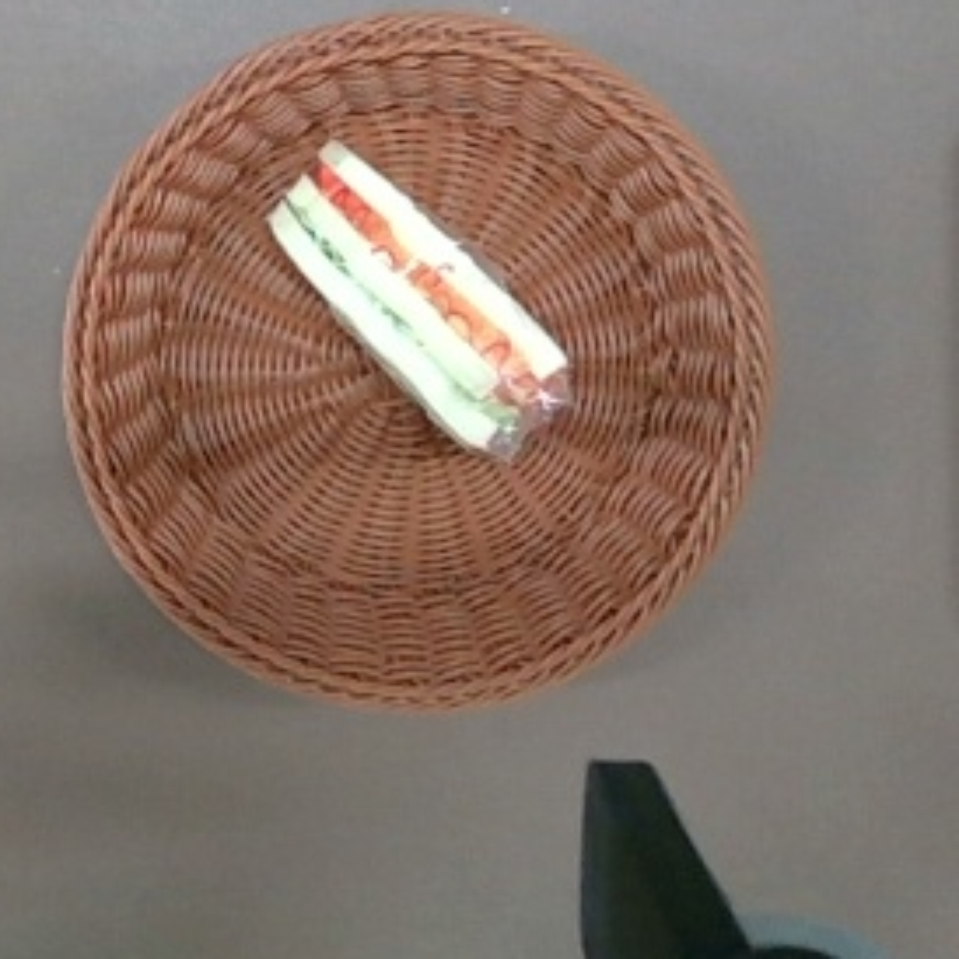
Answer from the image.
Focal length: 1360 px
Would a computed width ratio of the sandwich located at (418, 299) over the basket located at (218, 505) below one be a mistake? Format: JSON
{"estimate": "no"}
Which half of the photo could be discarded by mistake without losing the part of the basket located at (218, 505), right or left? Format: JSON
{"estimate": "right"}
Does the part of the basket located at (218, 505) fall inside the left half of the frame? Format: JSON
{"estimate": "yes"}
